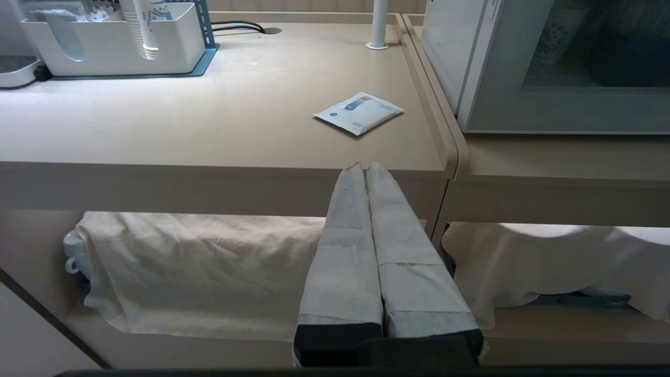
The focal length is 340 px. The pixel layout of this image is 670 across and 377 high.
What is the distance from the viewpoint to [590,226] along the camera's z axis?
0.73 metres

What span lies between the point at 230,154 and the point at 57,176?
0.853ft

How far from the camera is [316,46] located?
0.85 metres

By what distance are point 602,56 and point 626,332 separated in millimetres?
681

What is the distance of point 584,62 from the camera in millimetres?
591

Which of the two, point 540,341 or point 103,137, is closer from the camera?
point 103,137

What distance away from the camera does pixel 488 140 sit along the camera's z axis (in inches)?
21.05

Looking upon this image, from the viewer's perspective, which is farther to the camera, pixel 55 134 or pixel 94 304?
pixel 94 304

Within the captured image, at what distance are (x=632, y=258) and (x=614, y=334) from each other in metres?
0.21

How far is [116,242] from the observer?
80.6 centimetres

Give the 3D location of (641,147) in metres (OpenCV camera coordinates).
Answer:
(0.464, -0.072, 0.522)

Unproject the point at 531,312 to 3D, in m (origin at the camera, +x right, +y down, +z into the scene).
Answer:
(0.486, 0.293, 0.861)

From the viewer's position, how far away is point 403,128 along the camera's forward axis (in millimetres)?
558

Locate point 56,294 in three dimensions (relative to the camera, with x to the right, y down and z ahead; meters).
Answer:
(-0.675, 0.240, 0.828)

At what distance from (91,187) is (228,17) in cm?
69.2

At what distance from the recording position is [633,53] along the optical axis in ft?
1.69

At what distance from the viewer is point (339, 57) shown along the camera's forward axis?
79.2 cm

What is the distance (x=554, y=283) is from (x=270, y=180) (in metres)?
0.72

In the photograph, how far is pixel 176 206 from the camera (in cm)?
53.3

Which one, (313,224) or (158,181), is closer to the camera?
(158,181)

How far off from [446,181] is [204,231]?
0.58 metres
